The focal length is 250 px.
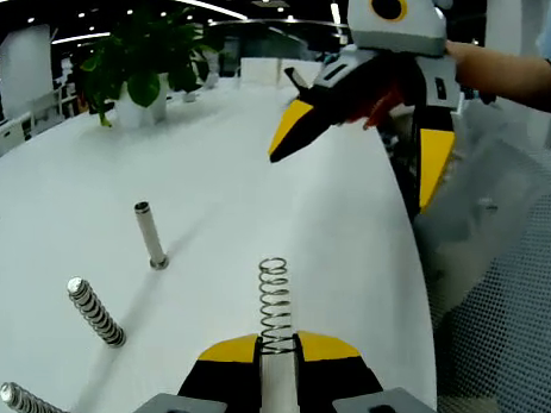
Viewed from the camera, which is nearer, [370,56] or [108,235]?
[370,56]

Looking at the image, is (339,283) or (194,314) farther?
(339,283)

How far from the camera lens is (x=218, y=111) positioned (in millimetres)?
673

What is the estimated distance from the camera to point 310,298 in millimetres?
179

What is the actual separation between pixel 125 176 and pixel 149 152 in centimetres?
9.0

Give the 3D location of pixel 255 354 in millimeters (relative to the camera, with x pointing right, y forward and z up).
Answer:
(-8, 86, -57)

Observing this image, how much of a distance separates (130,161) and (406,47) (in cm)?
41.5

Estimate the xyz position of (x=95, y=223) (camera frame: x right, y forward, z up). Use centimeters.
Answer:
(-20.4, 23.4, -1.6)

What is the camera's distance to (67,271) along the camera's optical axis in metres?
0.172

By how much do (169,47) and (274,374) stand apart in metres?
0.585

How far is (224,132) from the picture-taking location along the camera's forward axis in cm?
49.8

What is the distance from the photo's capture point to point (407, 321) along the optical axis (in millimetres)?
159

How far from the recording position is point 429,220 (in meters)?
0.248

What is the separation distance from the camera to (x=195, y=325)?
15.3 centimetres

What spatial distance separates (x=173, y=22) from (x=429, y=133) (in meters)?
0.559

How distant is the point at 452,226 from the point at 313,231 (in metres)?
0.148

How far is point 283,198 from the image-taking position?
0.295 metres

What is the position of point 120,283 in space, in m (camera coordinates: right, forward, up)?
(-0.128, 0.173, -0.062)

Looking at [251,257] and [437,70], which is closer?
[437,70]

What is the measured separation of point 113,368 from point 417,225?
31.9 cm

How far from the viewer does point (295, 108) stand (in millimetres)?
180

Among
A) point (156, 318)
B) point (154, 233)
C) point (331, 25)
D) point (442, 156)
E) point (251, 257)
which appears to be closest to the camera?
point (442, 156)

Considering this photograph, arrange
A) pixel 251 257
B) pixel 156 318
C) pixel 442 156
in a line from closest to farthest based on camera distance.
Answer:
pixel 442 156 < pixel 156 318 < pixel 251 257
